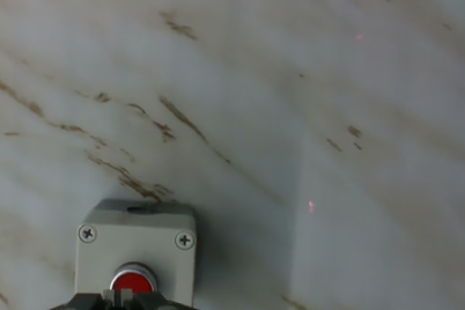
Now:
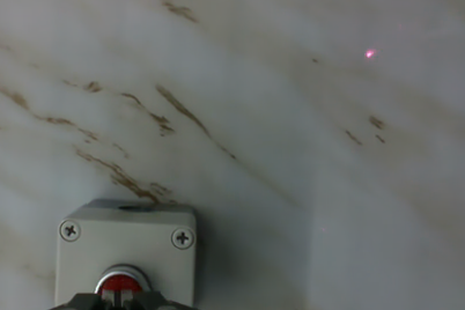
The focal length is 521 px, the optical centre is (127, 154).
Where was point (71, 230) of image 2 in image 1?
[88, 233]
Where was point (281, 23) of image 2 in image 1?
[273, 42]
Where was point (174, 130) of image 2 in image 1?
[175, 137]
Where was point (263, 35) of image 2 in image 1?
[256, 52]
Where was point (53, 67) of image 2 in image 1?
[66, 79]
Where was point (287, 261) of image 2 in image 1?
[275, 254]
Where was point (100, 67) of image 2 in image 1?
[108, 80]
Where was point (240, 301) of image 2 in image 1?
[232, 288]
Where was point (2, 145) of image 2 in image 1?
[20, 149]
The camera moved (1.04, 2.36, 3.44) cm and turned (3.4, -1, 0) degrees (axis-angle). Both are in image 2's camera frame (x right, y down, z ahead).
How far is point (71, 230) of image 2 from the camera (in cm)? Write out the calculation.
Match in image 1: (88, 233)
Lens distortion: small
Without the rotation = (88, 233) rotated by (-3.4, 1, 0) degrees = (97, 265)
Parallax in y = 265 - 230 = 35 px
Pixels from centre = 265 - 154 = 111 px
Depth = (focal length · move down - pixels from centre · move ahead) / parallax = (521 · 2.36 - 111 · 3.44) / 35 = (1229.56 - 381.84) / 35 = 847.72 / 35 = 24.2 cm
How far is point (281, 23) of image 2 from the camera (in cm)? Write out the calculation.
Match in image 1: (273, 42)
Lens distortion: small
Without the rotation = (273, 42) rotated by (-3.4, 1, 0) degrees = (281, 73)
Parallax in y = 73 - 23 = 50 px
Pixels from centre = 73 - 154 = -81 px
Depth = (focal length · move down - pixels from centre · move ahead) / parallax = (521 · 2.36 - (-81) · 3.44) / 50 = (1229.56 - (-278.64)) / 50 = 1508.2 / 50 = 30.2 cm
